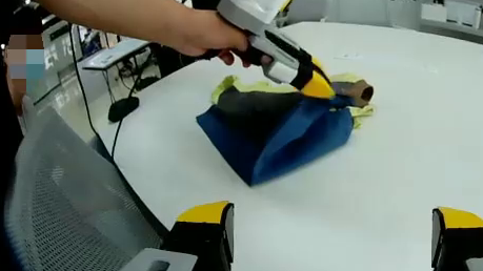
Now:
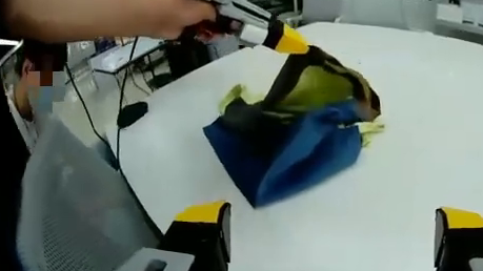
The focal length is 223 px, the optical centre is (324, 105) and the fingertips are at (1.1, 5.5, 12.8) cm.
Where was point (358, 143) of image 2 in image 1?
[349, 125]
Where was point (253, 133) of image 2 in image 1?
[246, 119]
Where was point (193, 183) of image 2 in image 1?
[188, 169]
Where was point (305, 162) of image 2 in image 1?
[299, 141]
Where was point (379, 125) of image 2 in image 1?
[369, 109]
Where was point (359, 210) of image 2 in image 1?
[354, 186]
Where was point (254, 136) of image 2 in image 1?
[247, 121]
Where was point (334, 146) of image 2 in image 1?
[326, 127]
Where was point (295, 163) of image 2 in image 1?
[289, 142]
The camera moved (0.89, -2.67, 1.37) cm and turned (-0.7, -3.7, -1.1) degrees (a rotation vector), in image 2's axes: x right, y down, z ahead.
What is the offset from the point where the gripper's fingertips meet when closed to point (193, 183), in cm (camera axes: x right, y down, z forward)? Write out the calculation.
Same point in image 1: (188, 169)
Lens distortion: too large to triangulate
Estimated depth: about 25.7 cm
Right of the camera: about -18.2 cm
Down from the camera: about 10.8 cm
From the fingertips = (right, down, depth) - fingertips = (-18.2, 10.8, 25.7) - (1.1, 5.5, 12.8) = (-19.3, 5.3, 12.9) cm
Would closing now pinch that exact spot? no
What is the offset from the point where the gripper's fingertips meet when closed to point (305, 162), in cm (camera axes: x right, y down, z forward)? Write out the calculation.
Same point in image 1: (299, 141)
Lens distortion: small
With the camera's turn undone = (299, 141) rotated by (0.7, 3.7, 1.1) degrees = (313, 138)
Disparity in y = 138 - 162 = -24 px
Pixels from centre = 138 - 105 = 33 px
Depth = (focal length * move down - pixels from centre * move ahead) / disparity = (223 * (-2.67) - 33 * 1.37) / (-24) = (-595.41 - 45.21) / (-24) = -640.62 / (-24) = 26.7 cm
Right of the camera = (x - centre x) * depth / focal length = (305 - 324) * 26.7 / 223 = -2.3 cm
Down from the camera = (y - centre y) * depth / focal length = (162 - 105) * 26.7 / 223 = 6.8 cm
From the fingertips = (right, down, depth) - fingertips = (-2.3, 6.8, 26.7) - (1.1, 5.5, 12.8) = (-3.4, 1.3, 13.9) cm
Would closing now pinch that exact spot? no
